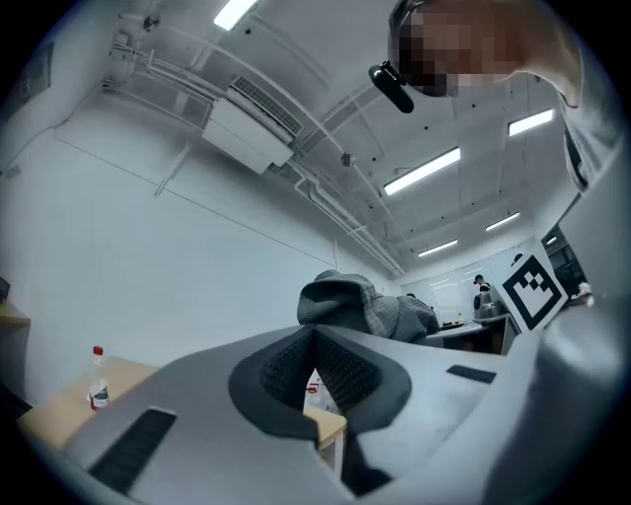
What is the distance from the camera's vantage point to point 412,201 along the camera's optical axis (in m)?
3.305

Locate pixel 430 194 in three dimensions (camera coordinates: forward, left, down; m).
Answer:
(3.055, -2.891, -1.432)

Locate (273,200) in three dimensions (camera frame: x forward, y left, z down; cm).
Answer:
(206.2, 60.1, -74.5)

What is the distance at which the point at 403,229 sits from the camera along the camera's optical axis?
4.306 meters

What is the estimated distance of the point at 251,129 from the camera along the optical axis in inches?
48.56

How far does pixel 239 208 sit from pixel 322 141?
1528mm

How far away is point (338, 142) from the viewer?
2.108 meters

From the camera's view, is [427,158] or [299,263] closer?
[299,263]

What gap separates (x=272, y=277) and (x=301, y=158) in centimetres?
161.6

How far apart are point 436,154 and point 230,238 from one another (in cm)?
372.1

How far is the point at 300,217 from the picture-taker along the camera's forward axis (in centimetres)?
241.9

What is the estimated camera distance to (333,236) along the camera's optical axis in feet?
10.027

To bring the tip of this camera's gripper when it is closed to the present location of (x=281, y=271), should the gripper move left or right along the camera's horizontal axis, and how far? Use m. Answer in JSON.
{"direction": "left", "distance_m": 0.409}

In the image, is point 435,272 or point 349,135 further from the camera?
point 435,272

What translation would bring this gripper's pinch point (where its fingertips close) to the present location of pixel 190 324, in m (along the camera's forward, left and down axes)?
(0.759, 0.950, 0.503)

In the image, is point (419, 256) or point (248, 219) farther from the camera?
point (419, 256)

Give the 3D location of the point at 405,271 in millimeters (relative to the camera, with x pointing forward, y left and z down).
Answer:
(5336, -3585, 788)

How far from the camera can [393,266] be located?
446.5 cm

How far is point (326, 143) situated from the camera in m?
2.139

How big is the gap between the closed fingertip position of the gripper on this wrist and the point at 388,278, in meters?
5.982

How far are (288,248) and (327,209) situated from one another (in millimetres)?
863

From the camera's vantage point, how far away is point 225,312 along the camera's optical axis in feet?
3.661

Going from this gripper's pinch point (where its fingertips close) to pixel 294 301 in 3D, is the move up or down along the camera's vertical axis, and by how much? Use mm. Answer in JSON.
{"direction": "down", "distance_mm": 545}

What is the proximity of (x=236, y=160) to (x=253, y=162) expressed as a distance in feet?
1.481

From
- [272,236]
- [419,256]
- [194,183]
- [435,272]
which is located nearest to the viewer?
[194,183]

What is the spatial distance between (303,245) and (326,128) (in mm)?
1728

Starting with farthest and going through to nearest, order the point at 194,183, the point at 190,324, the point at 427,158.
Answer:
the point at 427,158, the point at 194,183, the point at 190,324
